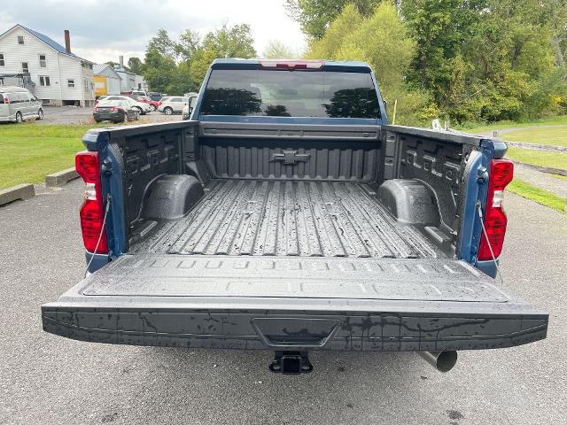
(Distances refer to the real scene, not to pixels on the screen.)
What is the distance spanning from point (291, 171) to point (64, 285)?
2.67 meters

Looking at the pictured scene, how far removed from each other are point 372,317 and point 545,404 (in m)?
1.73

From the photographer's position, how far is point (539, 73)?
4369cm

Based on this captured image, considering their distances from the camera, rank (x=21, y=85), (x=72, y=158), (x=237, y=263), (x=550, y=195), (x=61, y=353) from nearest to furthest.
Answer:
(x=237, y=263) < (x=61, y=353) < (x=550, y=195) < (x=72, y=158) < (x=21, y=85)

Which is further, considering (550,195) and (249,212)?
(550,195)

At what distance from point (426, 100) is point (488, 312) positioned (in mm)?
38137

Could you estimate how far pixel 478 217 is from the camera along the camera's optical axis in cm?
265

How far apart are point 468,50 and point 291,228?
44526 mm

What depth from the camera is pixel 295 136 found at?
186 inches

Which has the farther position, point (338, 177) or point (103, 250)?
point (338, 177)

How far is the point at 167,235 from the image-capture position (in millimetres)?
3131

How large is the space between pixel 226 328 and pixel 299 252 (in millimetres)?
956

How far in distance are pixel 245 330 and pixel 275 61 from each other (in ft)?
11.0

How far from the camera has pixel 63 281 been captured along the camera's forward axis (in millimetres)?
4723

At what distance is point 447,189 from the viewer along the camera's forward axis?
3031mm

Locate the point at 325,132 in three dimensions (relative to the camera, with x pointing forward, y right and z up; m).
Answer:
(4.71, 0.45, 0.85)

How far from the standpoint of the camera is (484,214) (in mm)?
2648

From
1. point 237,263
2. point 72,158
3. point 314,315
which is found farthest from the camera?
point 72,158

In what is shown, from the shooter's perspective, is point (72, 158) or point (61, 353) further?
point (72, 158)

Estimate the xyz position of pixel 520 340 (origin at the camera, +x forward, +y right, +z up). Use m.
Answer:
(2.11, 1.13, -0.61)

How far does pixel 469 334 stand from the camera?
2.10 meters

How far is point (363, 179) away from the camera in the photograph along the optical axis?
4.93m

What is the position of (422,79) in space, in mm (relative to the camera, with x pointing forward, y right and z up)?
(40375, 12629, 12145)
